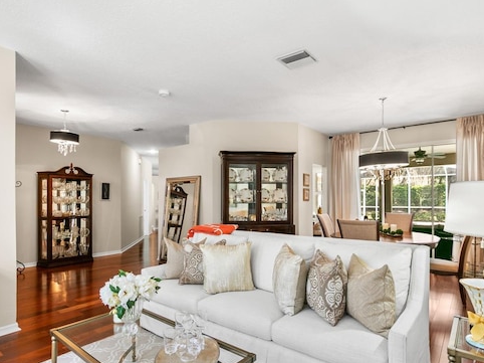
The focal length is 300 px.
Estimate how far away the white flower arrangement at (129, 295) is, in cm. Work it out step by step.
Opposite edges: (113, 316), (159, 278)
Actual size ≈ 35.0 cm
Size in the image = √((159 - 113)² + (316 - 278)²) = 60 px
Distance = focal length × actual size / size in the image = 300 × 35.0 / 60 = 175.0 cm
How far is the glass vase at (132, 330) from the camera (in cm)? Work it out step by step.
Opposite edges: (139, 298), (132, 361)
Actual size ≈ 38.6 cm
Size in the image = √((139 - 132)² + (361 - 298)²) = 63 px
Distance = focal length × actual size / size in the image = 300 × 38.6 / 63 = 183.8 cm
